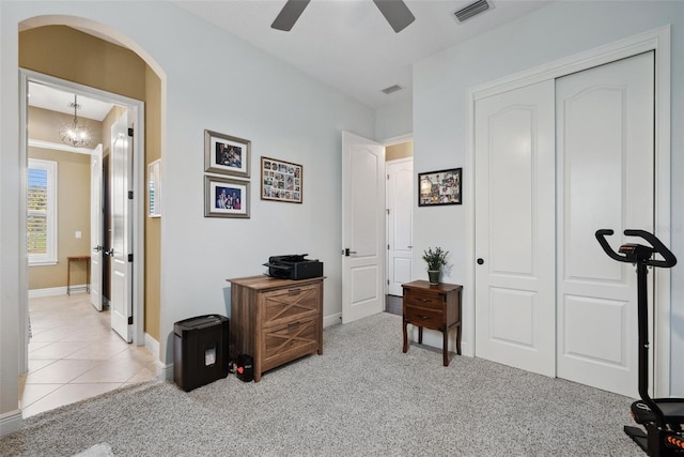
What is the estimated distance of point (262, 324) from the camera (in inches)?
100

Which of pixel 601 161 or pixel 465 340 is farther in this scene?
pixel 465 340

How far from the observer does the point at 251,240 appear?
3.16 metres

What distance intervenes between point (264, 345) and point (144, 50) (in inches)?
101

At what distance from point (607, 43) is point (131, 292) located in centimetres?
487

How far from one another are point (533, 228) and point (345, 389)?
212 cm

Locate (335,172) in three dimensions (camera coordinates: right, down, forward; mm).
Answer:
(-94, -756, 4133)

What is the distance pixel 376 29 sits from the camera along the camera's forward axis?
293 centimetres

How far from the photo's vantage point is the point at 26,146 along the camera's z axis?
2.55m

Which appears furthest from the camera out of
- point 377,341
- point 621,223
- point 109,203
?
point 109,203

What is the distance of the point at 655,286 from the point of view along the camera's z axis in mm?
2143

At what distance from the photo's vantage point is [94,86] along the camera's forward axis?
292cm

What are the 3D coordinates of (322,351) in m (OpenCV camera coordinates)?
(-0.20, 1.24, 3.08)

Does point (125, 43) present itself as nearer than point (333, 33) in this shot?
Yes

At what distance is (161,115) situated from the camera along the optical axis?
2619 mm

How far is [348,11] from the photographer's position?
2654 mm

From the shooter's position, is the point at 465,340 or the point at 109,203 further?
the point at 109,203

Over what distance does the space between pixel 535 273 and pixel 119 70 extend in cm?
447

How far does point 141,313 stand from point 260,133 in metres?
2.31

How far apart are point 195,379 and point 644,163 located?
3.74m

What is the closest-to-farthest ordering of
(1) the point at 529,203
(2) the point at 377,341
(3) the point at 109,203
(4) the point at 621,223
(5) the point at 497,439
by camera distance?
(5) the point at 497,439 → (4) the point at 621,223 → (1) the point at 529,203 → (2) the point at 377,341 → (3) the point at 109,203

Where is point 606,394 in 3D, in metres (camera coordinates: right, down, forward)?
(2.00, 1.26, 2.30)

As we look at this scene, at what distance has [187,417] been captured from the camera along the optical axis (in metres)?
2.02
